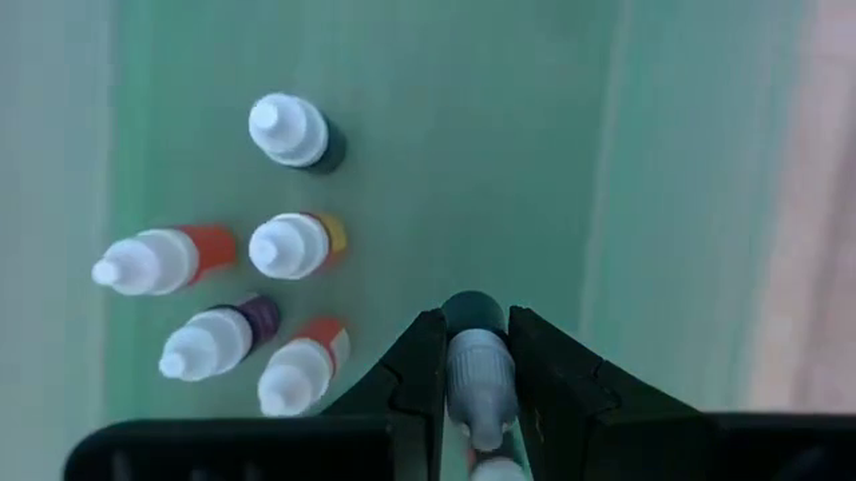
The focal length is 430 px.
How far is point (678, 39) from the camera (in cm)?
14.8
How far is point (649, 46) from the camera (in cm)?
14.8
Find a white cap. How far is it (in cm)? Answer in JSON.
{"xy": [289, 134], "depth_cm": 10.7}
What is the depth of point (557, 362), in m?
0.07
